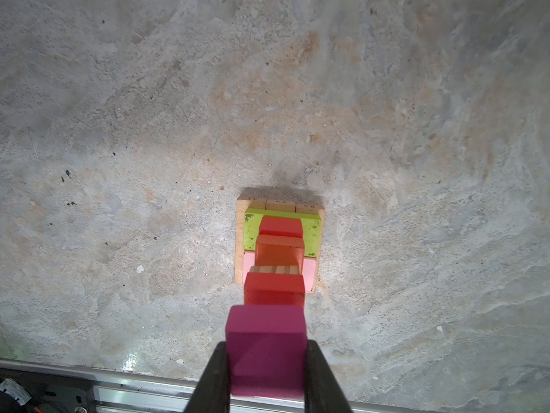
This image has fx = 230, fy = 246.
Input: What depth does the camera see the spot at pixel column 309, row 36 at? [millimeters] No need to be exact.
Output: 181mm
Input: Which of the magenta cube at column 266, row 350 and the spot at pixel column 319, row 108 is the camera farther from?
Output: The spot at pixel column 319, row 108
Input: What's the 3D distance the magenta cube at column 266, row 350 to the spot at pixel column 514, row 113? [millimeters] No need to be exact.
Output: 242mm
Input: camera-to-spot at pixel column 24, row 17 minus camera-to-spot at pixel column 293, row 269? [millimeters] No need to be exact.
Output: 54mm
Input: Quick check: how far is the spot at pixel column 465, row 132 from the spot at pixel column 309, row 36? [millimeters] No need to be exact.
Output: 140mm
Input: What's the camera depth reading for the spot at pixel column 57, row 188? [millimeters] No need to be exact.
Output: 211mm
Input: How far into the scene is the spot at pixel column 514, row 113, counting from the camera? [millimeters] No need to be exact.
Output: 187mm
